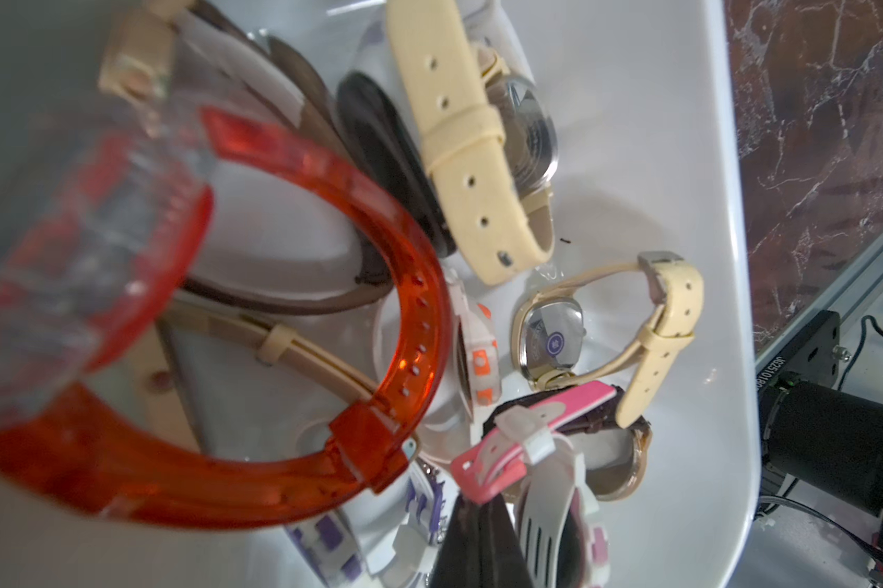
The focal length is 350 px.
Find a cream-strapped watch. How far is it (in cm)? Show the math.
Pixel: (501, 229)
Edges: (420, 152), (499, 113)
Span in pixels = sqrt((499 - 420)^2 + (152 - 113)^2) = 88 px
Physical span ≈ 1.6 cm
Distance from the camera = focal length * physical span / span in pixels = 350 * 1.6 / 88 = 6.4 cm
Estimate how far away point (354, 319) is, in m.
0.105
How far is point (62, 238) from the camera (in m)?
0.035
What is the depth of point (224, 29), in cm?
7.0
